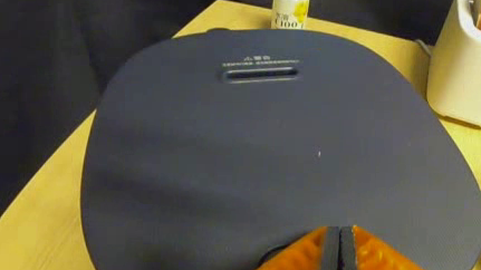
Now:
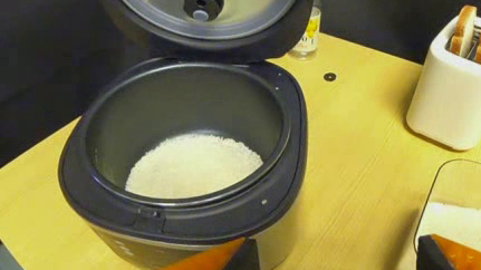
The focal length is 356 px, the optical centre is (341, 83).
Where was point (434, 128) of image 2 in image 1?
[463, 108]
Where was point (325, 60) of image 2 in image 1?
hidden
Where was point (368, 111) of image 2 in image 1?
hidden
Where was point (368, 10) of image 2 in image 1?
out of view
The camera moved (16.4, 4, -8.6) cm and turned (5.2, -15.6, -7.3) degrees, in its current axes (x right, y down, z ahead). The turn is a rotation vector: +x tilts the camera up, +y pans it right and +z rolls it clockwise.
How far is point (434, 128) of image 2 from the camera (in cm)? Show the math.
Match in image 1: (463, 108)
Lens distortion: too large to triangulate
Estimated depth ~ 52.5 cm
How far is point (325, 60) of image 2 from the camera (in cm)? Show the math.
Match in image 1: hidden, so can't triangulate
Estimated depth ~ 72.5 cm
